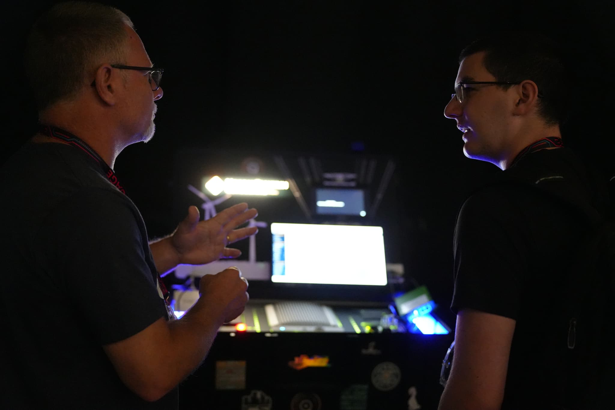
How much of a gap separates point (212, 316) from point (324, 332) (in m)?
0.85

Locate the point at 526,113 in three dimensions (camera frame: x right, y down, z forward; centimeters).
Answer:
(55, -23, 125)

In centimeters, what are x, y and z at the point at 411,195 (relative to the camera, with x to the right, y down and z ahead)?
(56, -5, 270)

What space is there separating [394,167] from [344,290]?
67 cm

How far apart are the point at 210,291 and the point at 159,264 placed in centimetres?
45

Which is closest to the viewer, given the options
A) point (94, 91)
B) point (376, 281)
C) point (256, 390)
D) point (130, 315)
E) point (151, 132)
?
point (130, 315)

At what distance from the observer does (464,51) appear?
4.64 feet

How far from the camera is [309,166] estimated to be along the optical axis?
247cm

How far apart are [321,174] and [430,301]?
0.81 meters

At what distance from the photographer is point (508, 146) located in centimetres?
126

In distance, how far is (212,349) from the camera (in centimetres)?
184

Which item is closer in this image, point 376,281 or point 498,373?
point 498,373

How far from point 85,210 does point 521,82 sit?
3.43 ft

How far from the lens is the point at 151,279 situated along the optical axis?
969 millimetres

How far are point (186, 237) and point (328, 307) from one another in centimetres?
86

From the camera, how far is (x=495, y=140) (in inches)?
50.0

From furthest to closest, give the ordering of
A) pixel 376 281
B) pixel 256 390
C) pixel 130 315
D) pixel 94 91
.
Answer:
pixel 376 281 → pixel 256 390 → pixel 94 91 → pixel 130 315

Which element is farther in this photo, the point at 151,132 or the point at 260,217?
the point at 260,217

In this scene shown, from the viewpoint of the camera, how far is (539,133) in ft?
4.08

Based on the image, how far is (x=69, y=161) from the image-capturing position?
0.99 meters

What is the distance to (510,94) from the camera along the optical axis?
1259 mm

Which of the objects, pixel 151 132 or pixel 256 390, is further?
pixel 256 390

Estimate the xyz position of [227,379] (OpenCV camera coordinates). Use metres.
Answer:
(-0.30, 0.66, 1.88)
